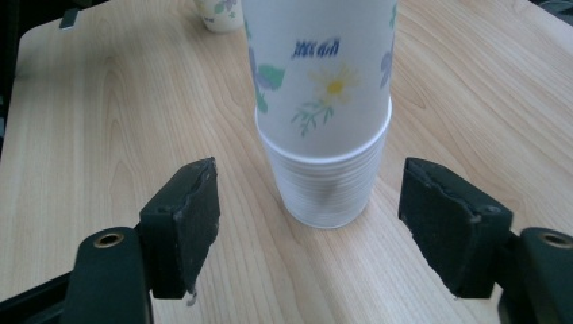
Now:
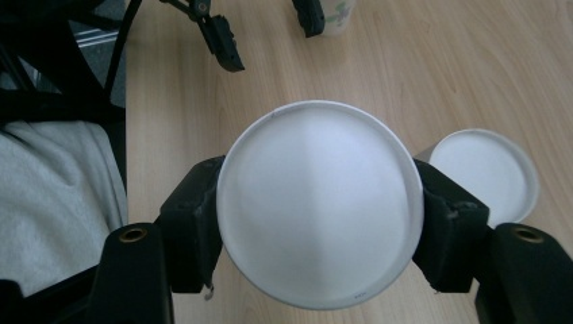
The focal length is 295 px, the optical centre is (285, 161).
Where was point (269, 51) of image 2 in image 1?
[167, 57]
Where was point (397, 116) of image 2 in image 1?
hidden
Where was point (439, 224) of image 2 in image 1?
on the gripper
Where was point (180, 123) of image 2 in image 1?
[65, 144]
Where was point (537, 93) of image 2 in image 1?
[449, 32]
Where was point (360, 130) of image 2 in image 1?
moved
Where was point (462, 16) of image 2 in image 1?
out of view
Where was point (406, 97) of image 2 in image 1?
hidden
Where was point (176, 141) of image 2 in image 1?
[59, 163]
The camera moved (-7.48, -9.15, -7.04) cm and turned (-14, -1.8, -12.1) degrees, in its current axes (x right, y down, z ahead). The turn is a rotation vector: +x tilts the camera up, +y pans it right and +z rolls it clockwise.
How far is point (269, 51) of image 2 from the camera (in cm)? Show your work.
Match in image 1: (167, 57)
Lens distortion: small
Without the rotation = (167, 57) rotated by (14, 1.8, 12.1) degrees = (198, -57)
Disparity in y = -57 − 51 = -108 px
Pixels from centre = -57 − 161 = -218 px
Depth = (focal length × move down − pixels from centre × move ahead) / disparity = (295 × (-9.15) − (-218) × (-7.04)) / (-108) = (-2699.25 − 1534.72) / (-108) = -4233.97 / (-108) = 39.2 cm
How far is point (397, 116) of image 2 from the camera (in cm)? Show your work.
Match in image 1: hidden, so can't triangulate
Depth ≈ 34.7 cm
